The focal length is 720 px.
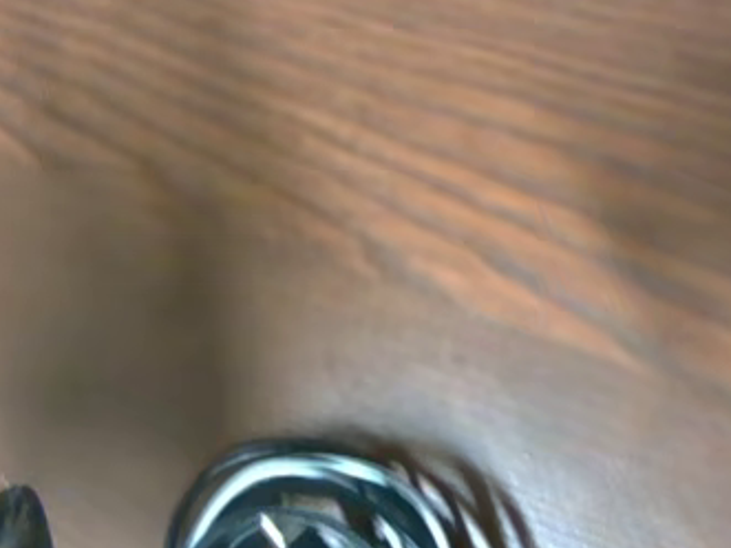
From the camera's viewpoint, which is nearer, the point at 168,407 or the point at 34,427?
the point at 168,407

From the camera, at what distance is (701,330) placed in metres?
0.212

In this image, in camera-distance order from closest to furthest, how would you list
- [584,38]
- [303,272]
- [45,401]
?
[584,38] → [303,272] → [45,401]

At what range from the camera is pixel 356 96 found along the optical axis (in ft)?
0.869

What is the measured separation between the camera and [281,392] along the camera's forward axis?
261mm

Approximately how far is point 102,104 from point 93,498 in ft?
0.534

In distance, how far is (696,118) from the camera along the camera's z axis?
0.220 metres

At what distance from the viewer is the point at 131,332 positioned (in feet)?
0.947

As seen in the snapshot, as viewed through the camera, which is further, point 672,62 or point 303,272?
point 303,272

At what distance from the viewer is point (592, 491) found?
21.8 cm

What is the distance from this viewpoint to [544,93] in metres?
0.239

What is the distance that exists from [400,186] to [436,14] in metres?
0.064

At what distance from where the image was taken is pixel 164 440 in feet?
0.908

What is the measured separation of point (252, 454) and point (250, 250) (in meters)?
0.075

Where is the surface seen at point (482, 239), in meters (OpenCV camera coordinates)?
(0.040, -0.011, 0.240)

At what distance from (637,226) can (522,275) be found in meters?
0.039

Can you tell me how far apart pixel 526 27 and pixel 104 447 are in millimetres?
225

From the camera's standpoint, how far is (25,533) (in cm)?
8.7

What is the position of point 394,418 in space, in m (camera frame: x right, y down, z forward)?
(0.010, 0.049, 0.244)

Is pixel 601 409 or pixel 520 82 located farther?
pixel 520 82

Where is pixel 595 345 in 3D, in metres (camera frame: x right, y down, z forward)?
(0.072, 0.023, 0.223)

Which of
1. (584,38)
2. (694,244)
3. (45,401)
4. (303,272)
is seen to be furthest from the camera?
(45,401)

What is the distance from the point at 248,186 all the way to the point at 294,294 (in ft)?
0.155
